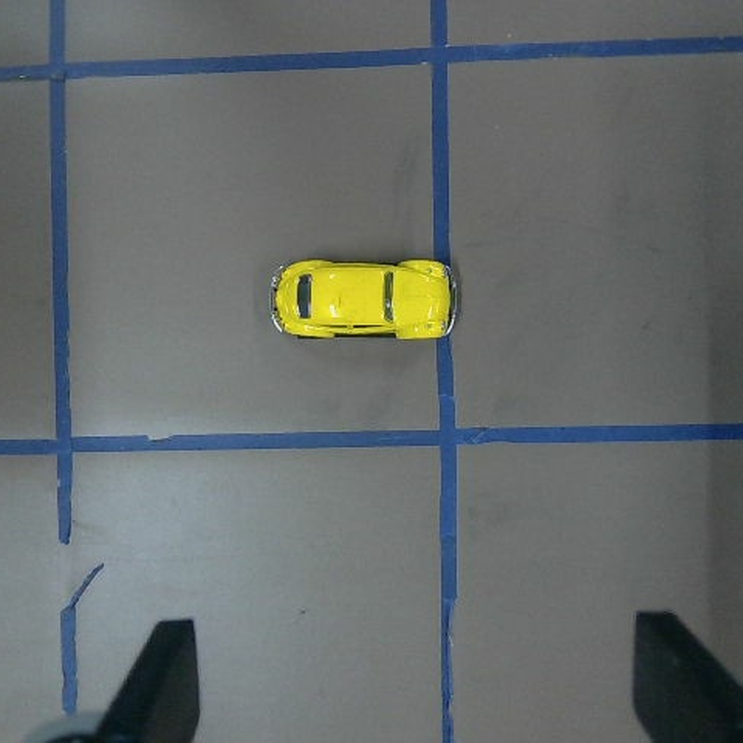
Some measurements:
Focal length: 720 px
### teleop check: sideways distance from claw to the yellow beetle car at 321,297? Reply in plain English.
Roughly 1.4in to the left.

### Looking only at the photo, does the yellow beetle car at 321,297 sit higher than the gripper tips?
Yes.

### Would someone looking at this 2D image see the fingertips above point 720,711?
Yes.

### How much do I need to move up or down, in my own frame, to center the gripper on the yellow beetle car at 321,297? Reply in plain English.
Estimate: 3.0in up.

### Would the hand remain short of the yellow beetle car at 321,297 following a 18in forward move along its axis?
no

